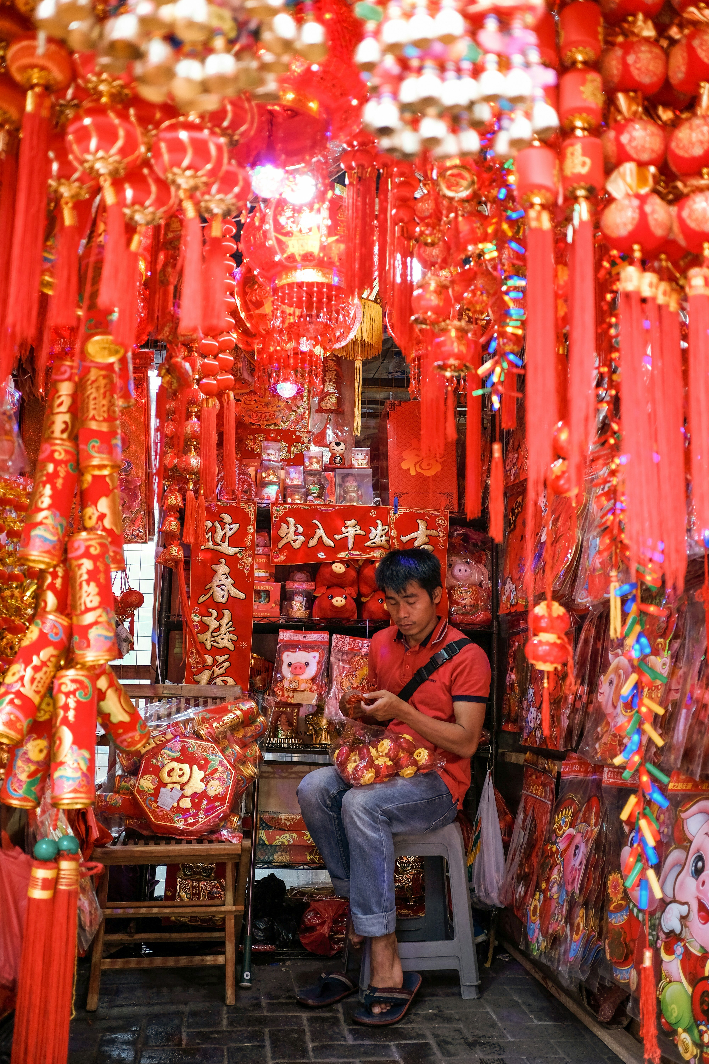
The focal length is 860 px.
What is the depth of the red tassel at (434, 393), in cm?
167.0
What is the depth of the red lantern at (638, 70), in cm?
131.2
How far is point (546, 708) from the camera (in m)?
1.52
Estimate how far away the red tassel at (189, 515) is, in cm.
315.8
